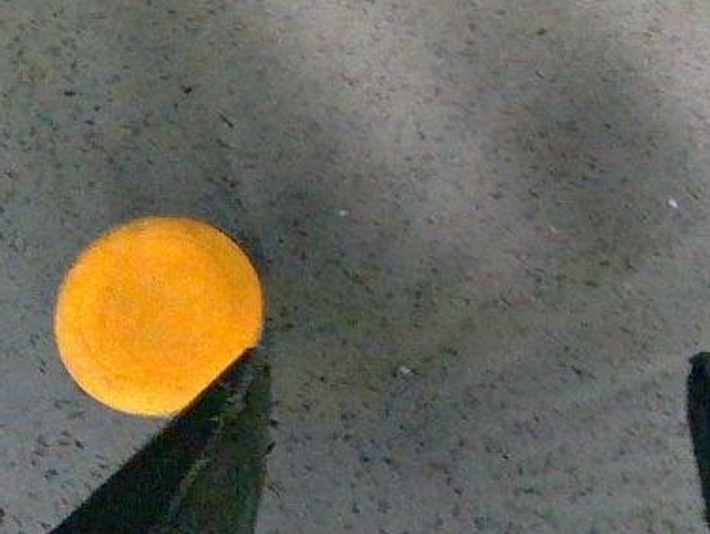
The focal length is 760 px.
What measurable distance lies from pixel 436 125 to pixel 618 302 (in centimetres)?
8.0

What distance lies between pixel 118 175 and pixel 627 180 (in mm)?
162

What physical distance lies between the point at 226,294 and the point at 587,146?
0.146 metres

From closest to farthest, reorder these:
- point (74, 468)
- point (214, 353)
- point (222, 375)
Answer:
point (222, 375)
point (214, 353)
point (74, 468)

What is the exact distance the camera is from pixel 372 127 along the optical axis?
24.0 cm

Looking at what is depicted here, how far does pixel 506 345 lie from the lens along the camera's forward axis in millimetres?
223

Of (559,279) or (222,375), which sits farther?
(559,279)

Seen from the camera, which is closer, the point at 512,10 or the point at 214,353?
the point at 214,353

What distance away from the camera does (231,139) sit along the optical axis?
0.235 metres

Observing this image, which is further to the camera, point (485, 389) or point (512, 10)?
point (512, 10)

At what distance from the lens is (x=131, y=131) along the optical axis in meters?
0.235

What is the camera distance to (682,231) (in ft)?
0.783

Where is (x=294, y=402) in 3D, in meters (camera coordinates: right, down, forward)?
(-0.016, 0.037, 0.214)

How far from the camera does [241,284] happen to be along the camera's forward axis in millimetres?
156

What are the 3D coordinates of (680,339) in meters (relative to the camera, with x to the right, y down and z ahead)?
(0.101, 0.023, 0.227)

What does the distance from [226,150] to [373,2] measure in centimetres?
7.4

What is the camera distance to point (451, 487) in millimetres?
210

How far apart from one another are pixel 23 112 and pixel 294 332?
108 mm

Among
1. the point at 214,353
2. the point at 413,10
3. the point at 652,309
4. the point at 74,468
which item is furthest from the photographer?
the point at 413,10

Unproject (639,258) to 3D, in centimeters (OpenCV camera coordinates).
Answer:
(9.1, -0.3, 23.5)

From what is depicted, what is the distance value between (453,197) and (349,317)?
5.0cm

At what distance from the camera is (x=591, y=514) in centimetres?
21.0

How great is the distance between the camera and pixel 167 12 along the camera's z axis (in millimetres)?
248
